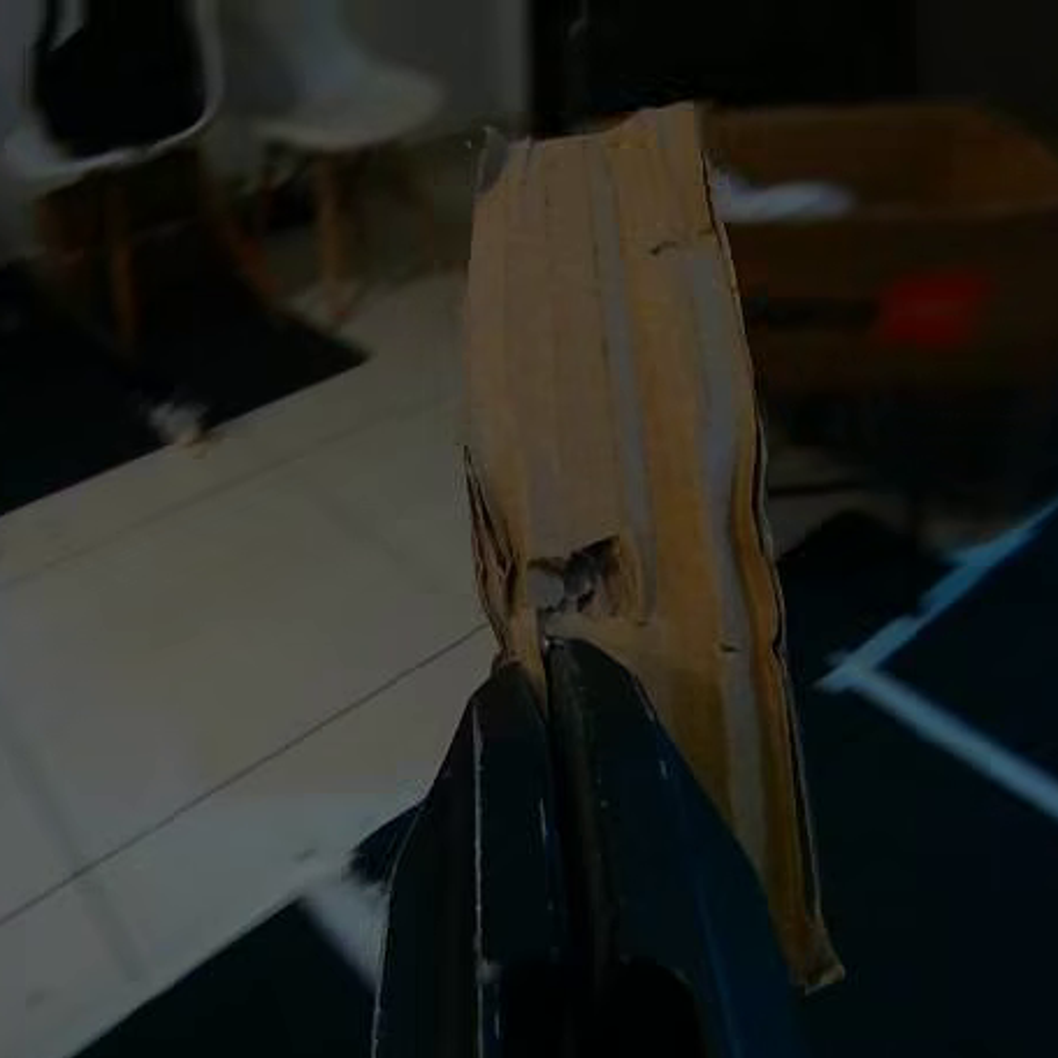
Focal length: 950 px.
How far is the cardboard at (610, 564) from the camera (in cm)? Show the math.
Real size ≈ 3.9 cm
Opposite edges: (478, 584), (768, 542)
Apparent size = √((768 − 478)² + (584 − 542)²) = 293 px
Distance from the camera = focal length × real size ÷ apparent size = 950 × 3.9 ÷ 293 = 12.6 cm
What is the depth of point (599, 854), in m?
0.072
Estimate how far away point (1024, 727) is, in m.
1.003
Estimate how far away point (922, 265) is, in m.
0.834
